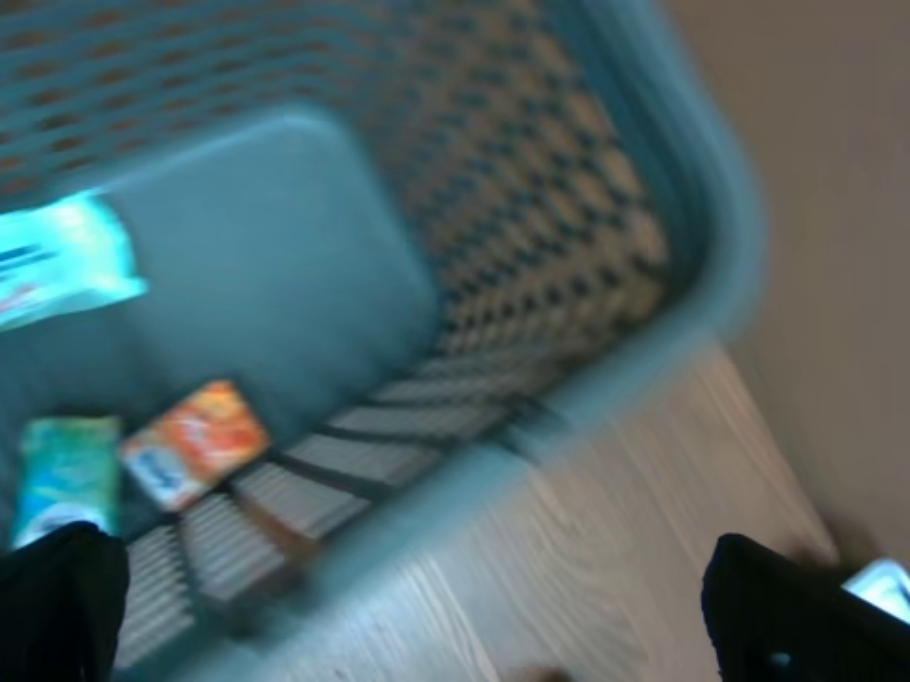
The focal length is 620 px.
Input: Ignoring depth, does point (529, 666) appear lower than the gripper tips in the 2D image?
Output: Yes.
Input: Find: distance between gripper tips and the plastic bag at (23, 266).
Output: 375 millimetres.
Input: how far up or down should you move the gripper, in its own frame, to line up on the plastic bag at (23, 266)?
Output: Down by 51 millimetres.
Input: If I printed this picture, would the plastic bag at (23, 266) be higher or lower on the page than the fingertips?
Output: Higher.
